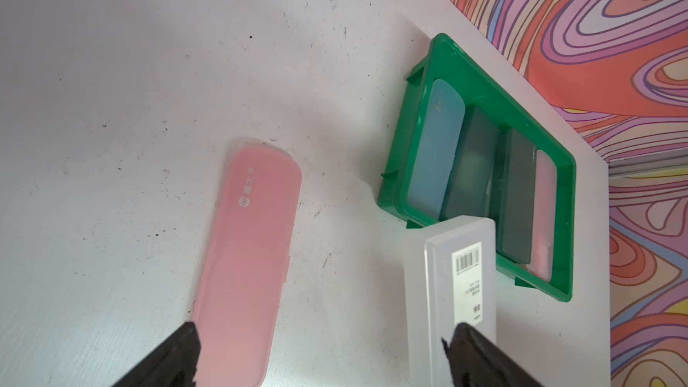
how far in front of the tool tip is the pink plastic pencil case at (x=245, y=267), along the approach
(Unit: centimeters) Just the number. 12.2
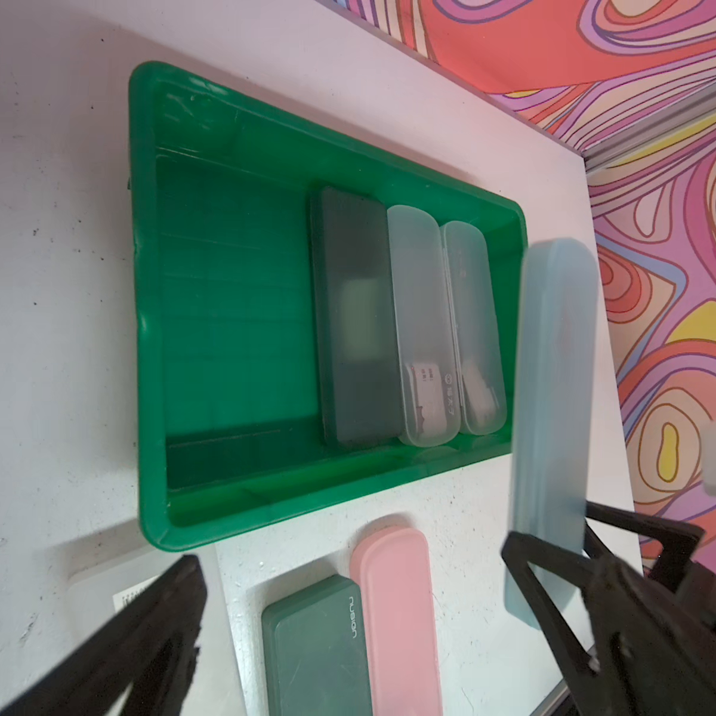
how far in front of the tool tip is the pink plastic pencil case at (x=392, y=555), along the approach
(Unit: centimeters) Just the number. 16.3
